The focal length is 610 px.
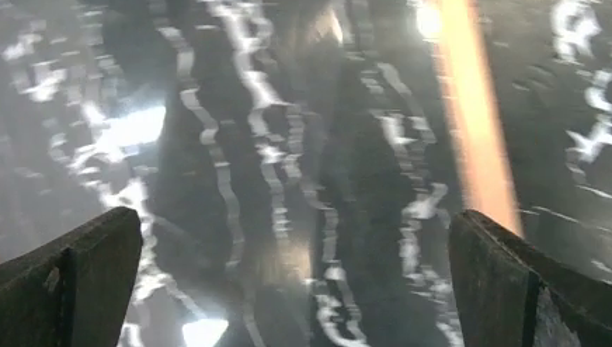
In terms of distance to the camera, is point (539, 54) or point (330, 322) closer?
point (539, 54)

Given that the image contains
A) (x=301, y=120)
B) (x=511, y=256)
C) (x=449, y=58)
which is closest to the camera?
(x=511, y=256)

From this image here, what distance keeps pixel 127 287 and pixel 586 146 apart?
209mm

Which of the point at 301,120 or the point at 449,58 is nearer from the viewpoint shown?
the point at 449,58

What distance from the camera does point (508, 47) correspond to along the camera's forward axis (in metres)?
0.27

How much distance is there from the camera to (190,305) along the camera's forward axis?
0.34m

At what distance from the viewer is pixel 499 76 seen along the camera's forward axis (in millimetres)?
272

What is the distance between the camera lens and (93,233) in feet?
0.41

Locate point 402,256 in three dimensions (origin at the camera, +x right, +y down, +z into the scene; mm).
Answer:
(47, 40, 300)

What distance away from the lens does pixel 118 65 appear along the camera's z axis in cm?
33.5

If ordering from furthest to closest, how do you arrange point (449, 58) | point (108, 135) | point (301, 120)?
point (108, 135)
point (301, 120)
point (449, 58)

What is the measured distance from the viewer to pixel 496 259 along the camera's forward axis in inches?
4.36

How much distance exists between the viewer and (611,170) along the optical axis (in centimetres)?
26.3

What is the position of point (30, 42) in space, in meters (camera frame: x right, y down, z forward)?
(-0.159, -0.076, 0.352)

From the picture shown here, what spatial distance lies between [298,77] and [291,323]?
0.422 ft

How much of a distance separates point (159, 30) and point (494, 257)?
0.26 meters

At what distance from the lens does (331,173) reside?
0.30 m

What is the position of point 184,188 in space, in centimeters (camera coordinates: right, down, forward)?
(-6.6, 0.8, 33.4)

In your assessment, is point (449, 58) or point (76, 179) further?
point (76, 179)

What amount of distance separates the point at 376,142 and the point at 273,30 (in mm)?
77

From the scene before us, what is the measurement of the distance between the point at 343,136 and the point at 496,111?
7.4cm

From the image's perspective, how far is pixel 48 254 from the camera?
0.366 ft

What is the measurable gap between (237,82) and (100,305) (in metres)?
0.20
